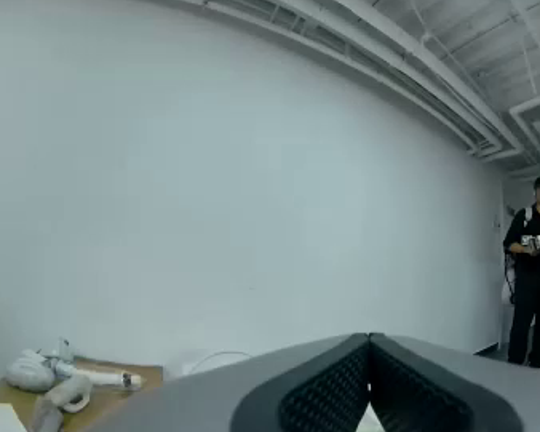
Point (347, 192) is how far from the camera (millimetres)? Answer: About 1425 millimetres
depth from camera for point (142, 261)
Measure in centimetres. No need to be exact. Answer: About 109 centimetres
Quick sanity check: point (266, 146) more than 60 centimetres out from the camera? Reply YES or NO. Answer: YES
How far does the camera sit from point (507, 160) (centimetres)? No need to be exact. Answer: About 206 centimetres
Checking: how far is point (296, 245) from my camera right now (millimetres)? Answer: About 1284 millimetres
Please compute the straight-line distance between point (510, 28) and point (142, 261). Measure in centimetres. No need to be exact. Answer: About 260 centimetres
